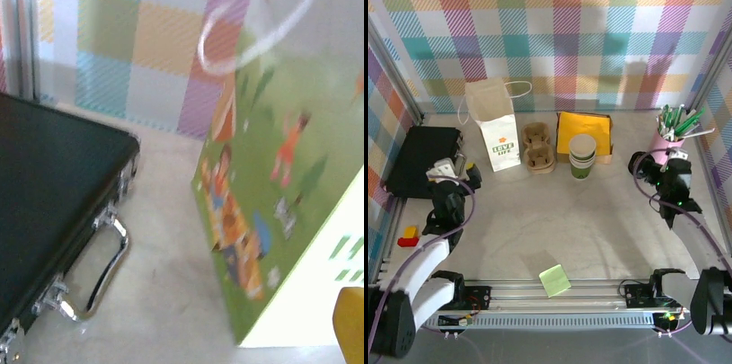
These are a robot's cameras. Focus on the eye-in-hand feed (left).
Q1. Would the gripper have to move left or right to meet the paper bag located at column 320, row 183?
A1. From what I can see, right.

Q2. Estimate how much forward motion is left before the fingertips come level with the paper bag located at column 320, row 183.
A2. Close to 113 millimetres.

